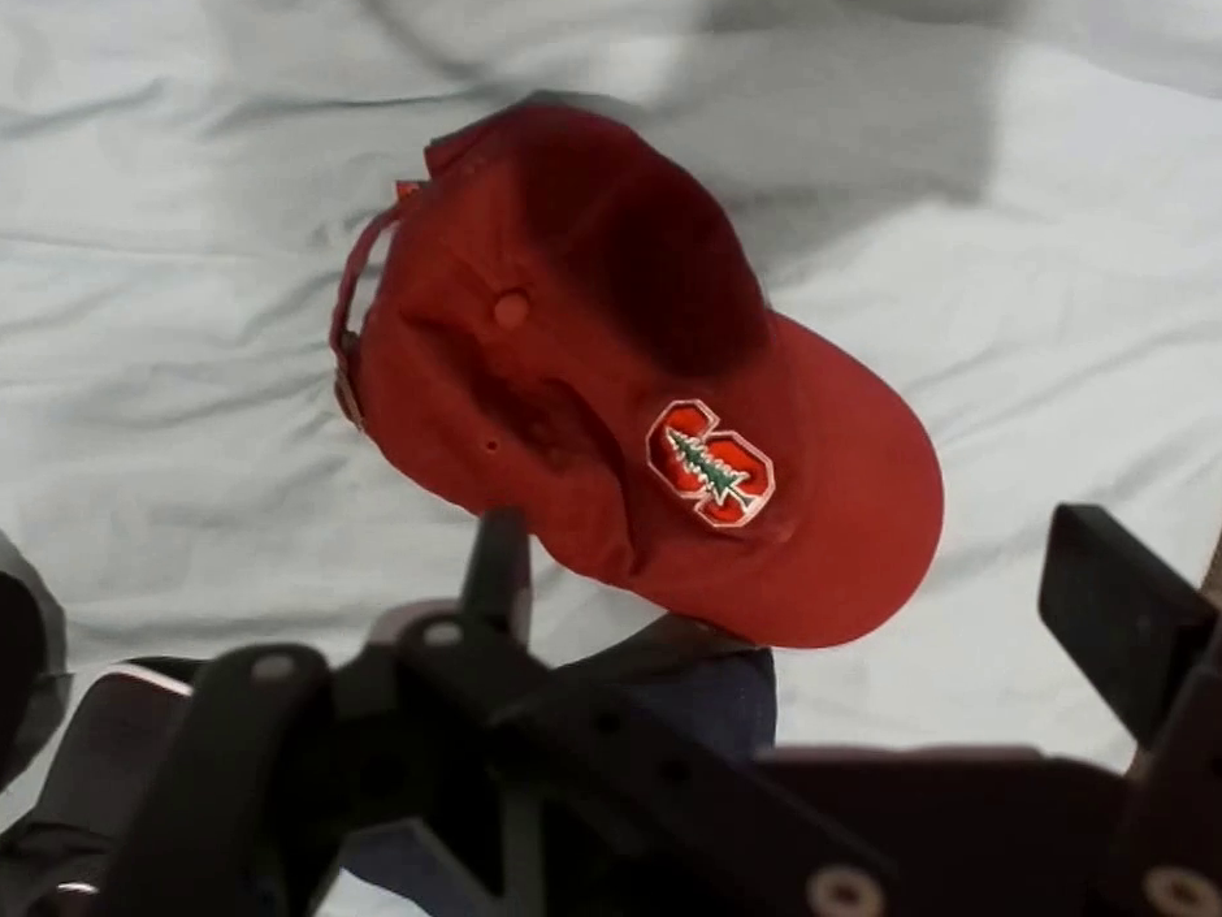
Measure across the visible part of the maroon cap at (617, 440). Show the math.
Physical size ≈ 13.2 cm
Edge pixels: (541, 542), (750, 264)
Size in the image = sqrt((750 - 541)^2 + (542 - 264)^2) = 348 px
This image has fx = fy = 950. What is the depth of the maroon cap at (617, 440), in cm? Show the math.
Distance = focal length * physical size / size in the image = 950 * 13.2 / 348 = 36.0 cm
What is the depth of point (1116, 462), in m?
0.424
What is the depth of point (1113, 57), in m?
0.373
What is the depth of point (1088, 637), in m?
0.147
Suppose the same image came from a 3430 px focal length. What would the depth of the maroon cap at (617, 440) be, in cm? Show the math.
Distance = focal length * physical size / size in the image = 3430 * 13.2 / 348 = 130.1 cm
